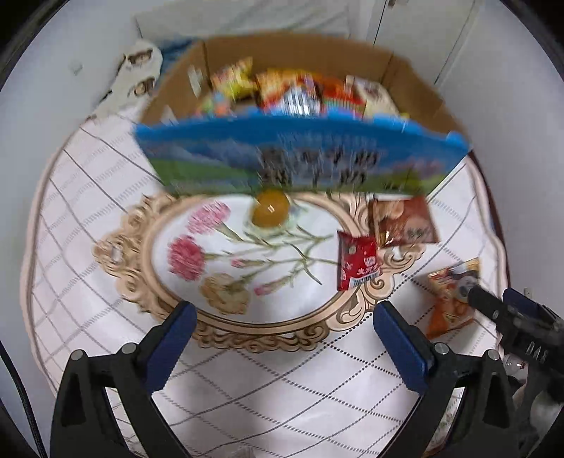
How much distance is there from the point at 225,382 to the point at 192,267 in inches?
5.11

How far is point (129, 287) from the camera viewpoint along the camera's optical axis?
7.95 inches

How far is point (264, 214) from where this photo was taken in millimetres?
227

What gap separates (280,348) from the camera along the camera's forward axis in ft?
0.66

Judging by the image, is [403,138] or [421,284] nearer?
[403,138]

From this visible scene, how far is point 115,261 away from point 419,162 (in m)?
0.37

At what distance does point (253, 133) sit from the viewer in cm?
16.0

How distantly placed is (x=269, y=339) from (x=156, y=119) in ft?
0.85

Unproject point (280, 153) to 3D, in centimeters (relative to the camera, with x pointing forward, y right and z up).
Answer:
(18.6, -0.3, 7.8)

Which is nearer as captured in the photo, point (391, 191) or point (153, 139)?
point (153, 139)

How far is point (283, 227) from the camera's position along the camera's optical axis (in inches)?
9.22

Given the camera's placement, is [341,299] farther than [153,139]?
Yes

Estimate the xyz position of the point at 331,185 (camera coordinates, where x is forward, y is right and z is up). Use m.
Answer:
(0.238, 0.054, 0.060)

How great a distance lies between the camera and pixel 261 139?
0.17 m

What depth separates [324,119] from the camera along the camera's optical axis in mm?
146

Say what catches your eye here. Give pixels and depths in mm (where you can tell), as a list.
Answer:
- red packet (358,262): 216 mm
- yellow jelly cup (270,213): 228 mm
- bear-print pillow (138,70)
- cardboard box (300,159): 195 mm
- brown packet (404,220): 238 mm
- panda packet (451,299)

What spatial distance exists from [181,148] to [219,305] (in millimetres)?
160

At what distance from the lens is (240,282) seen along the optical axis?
0.22 meters
